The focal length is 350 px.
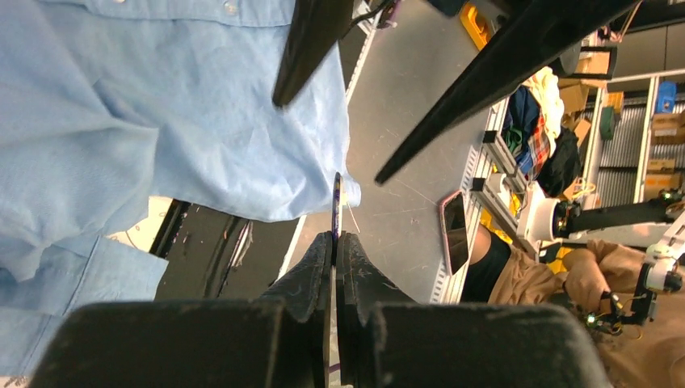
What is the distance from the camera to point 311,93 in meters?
0.367

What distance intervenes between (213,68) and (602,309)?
92.1 cm

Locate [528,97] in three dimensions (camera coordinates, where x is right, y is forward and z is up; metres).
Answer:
(0.589, 1.102, 0.321)

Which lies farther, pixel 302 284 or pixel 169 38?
pixel 169 38

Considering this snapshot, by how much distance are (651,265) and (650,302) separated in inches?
3.08

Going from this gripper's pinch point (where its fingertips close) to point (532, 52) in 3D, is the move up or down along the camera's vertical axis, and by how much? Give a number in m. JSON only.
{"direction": "up", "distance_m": 0.060}

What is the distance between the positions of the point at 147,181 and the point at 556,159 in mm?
1345

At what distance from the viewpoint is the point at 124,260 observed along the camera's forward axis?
26.1 centimetres

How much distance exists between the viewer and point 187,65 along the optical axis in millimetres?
288

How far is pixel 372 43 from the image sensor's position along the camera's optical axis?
45.9 centimetres

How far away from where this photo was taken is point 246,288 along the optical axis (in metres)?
0.345

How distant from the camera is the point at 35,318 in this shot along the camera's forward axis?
228 mm

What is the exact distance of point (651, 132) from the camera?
3.293 metres

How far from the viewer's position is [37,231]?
0.178 metres

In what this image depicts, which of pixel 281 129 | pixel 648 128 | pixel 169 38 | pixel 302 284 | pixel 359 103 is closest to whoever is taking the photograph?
pixel 302 284

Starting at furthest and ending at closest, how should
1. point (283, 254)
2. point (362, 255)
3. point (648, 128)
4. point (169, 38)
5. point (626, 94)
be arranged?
point (626, 94)
point (648, 128)
point (283, 254)
point (169, 38)
point (362, 255)

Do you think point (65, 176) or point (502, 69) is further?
point (65, 176)

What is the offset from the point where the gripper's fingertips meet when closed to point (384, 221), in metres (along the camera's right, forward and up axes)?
(0.061, 0.353, -0.016)

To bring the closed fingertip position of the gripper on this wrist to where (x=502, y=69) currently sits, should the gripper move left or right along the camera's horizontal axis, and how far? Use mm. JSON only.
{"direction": "right", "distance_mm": 50}

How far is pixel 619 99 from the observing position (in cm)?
363.0

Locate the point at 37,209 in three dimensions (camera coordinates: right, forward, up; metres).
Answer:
(-0.154, 0.172, -0.006)

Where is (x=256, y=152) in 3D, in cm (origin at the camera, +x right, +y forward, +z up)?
(-8.4, 33.3, 4.3)

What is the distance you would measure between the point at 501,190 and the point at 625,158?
3703 mm

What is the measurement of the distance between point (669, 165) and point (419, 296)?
3.834m

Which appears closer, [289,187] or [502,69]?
[502,69]

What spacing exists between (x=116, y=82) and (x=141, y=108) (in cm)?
5.8

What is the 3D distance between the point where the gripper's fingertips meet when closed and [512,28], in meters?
0.098
